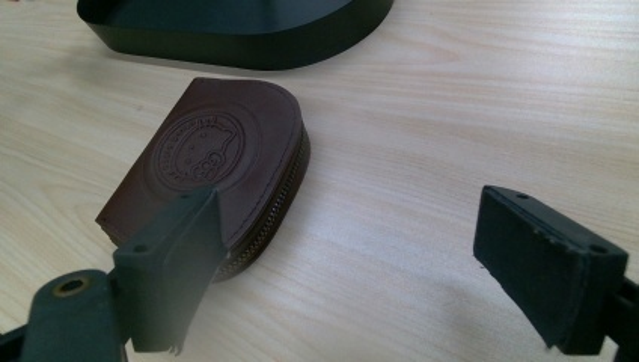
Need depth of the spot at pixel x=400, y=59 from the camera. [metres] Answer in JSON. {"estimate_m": 0.205}
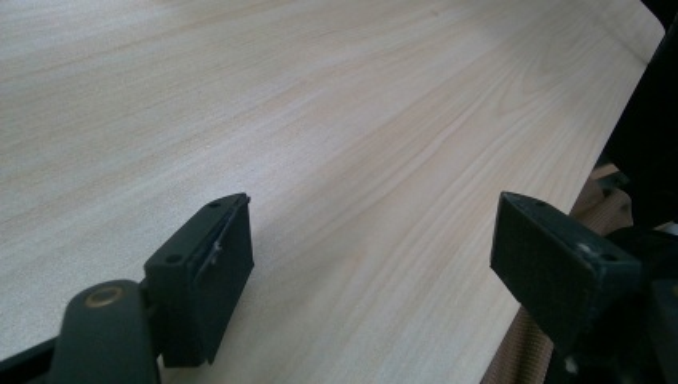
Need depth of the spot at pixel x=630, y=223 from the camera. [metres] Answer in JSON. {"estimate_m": 0.330}
